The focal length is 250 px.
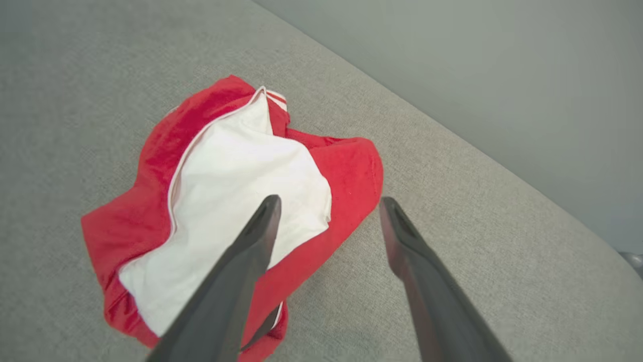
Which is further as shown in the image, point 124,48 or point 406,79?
point 406,79

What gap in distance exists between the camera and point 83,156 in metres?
0.21

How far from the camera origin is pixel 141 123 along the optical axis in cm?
22.3

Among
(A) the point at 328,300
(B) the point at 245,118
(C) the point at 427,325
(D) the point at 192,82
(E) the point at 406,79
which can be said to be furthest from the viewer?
(E) the point at 406,79

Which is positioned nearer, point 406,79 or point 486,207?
point 486,207

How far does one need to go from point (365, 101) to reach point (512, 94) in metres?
0.26

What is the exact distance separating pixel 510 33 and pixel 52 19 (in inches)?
21.83

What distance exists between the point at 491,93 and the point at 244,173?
0.42m

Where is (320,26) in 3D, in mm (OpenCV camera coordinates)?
(1, -308, 493)

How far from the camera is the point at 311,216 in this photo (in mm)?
163

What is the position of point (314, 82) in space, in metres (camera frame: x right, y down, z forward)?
(-0.007, -0.111, 0.282)

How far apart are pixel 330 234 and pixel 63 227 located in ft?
0.69

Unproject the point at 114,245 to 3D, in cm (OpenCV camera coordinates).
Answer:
(-13.6, 4.3, 15.9)

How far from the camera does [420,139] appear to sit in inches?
11.14

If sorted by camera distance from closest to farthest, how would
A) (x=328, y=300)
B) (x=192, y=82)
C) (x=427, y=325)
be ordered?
(x=427, y=325) → (x=328, y=300) → (x=192, y=82)

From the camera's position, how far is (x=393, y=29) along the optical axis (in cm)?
42.0

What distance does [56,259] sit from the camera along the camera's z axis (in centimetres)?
17.9

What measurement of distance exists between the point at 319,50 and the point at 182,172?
236mm

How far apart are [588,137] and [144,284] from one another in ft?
1.78

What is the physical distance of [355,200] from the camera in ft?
0.64

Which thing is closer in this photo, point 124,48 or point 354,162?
point 354,162

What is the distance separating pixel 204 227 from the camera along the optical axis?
0.14m

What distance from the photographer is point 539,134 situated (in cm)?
38.7
